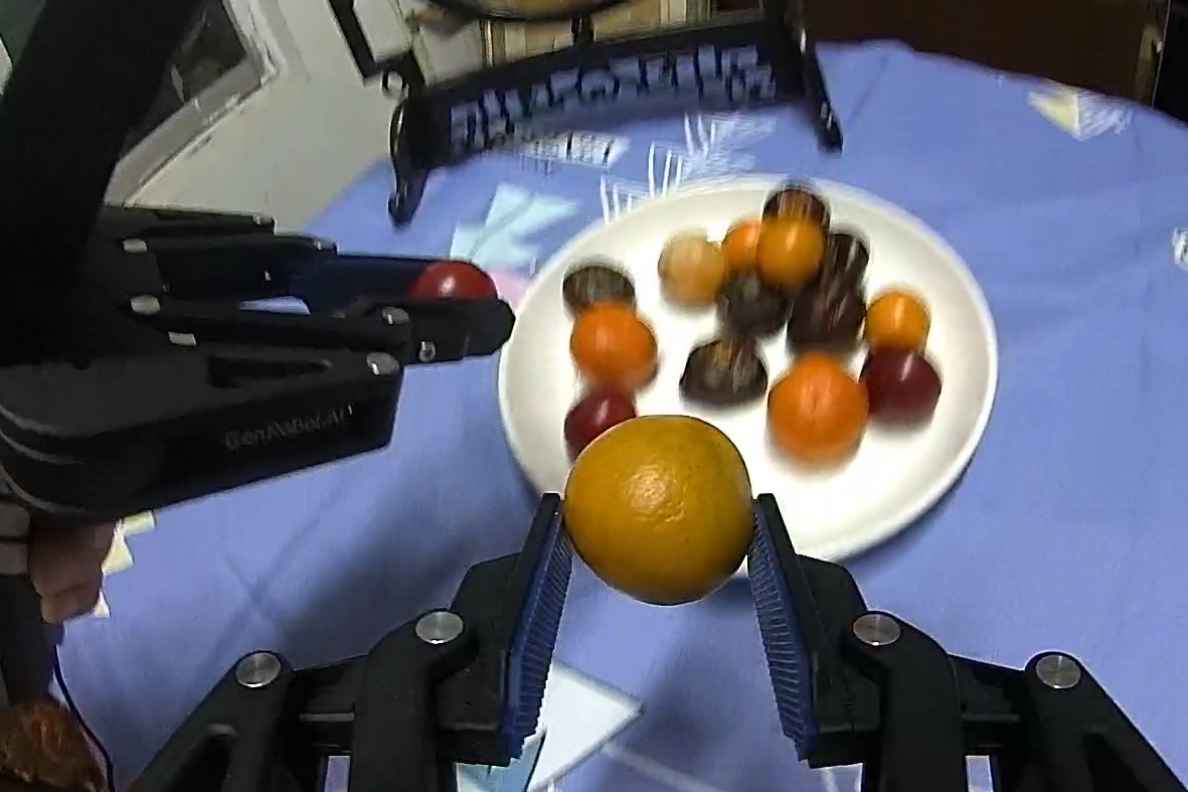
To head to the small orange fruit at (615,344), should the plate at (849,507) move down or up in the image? up
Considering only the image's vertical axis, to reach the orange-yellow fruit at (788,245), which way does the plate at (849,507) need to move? up
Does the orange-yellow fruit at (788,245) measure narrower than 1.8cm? no
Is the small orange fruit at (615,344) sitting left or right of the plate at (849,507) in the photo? left
